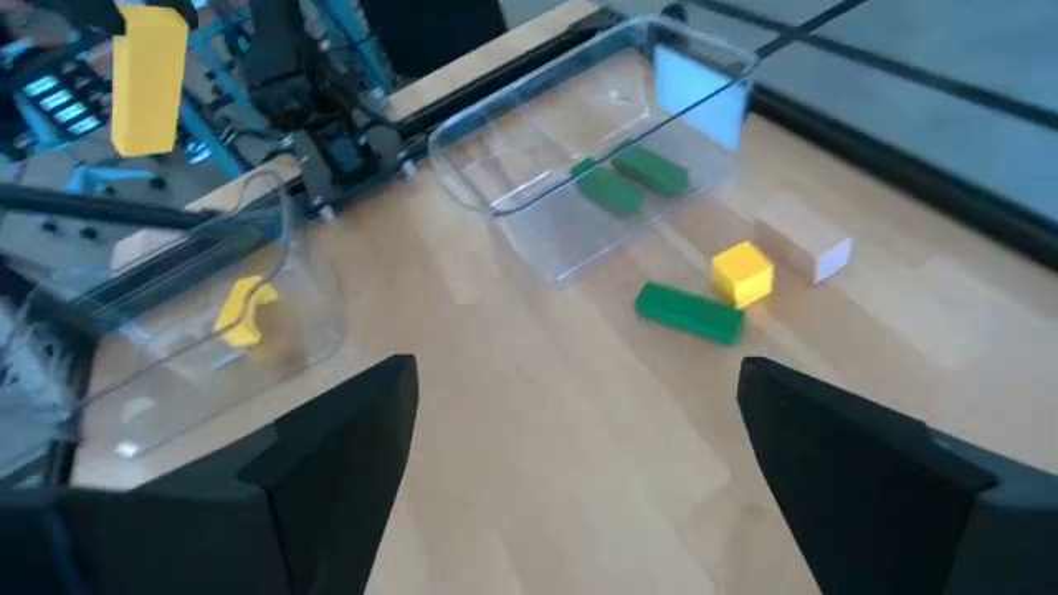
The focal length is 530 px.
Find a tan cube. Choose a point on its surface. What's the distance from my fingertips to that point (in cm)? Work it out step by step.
Where the fingertips would meet: at (576, 382), depth ≈ 10.9 cm
Tan cube: at (812, 250), depth ≈ 36.0 cm
Ahead = object depth - fingertip depth = 36.0 - 10.9 = 25.1 cm
Right of the fingertips ≈ 18.6 cm
Down from the fingertips ≈ -4.7 cm
Total distance = √(ahead² + right² + down²) = √(25.1² + 18.6² + (-4.7)²) = 31.6 cm
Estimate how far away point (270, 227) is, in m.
0.573
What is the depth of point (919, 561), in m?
0.063
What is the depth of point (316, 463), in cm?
6.9
